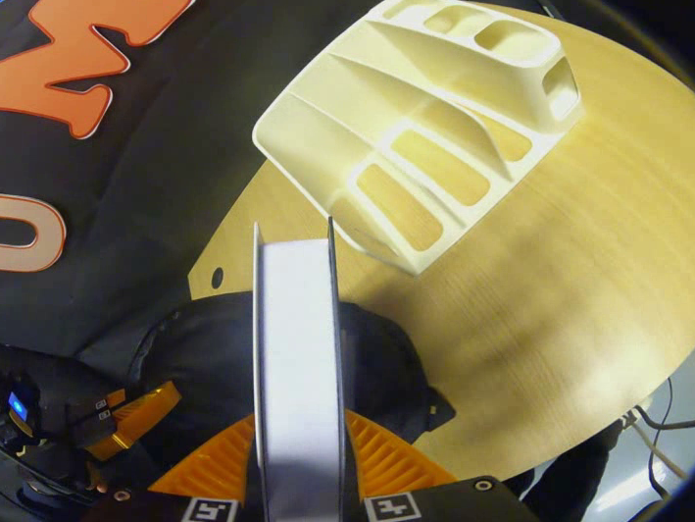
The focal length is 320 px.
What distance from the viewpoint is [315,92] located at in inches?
13.68

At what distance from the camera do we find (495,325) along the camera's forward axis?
0.29 meters

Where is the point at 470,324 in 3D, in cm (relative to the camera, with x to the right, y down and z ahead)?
(13.3, 7.2, 31.2)

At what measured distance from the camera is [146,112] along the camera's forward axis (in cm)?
41.3

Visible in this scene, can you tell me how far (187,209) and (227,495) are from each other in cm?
70.6

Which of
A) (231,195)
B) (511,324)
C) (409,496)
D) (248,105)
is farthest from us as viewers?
(231,195)

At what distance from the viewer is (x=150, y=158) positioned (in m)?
0.49

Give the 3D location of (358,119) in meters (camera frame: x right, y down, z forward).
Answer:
(0.023, -0.223, 0.400)

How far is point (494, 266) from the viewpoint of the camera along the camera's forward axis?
31.0 centimetres

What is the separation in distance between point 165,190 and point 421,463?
684mm

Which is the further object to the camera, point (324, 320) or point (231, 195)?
point (231, 195)

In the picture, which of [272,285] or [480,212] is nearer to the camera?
[272,285]

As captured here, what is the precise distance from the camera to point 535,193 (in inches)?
11.44

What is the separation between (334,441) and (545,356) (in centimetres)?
25.0

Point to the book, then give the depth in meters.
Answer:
(298, 369), 0.110 meters

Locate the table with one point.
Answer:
(592, 271)

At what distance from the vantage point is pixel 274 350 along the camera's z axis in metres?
0.11

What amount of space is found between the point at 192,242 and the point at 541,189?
75.5 cm

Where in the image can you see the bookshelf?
(435, 114)

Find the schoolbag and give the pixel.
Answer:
[386, 359]

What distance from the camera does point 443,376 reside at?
313mm
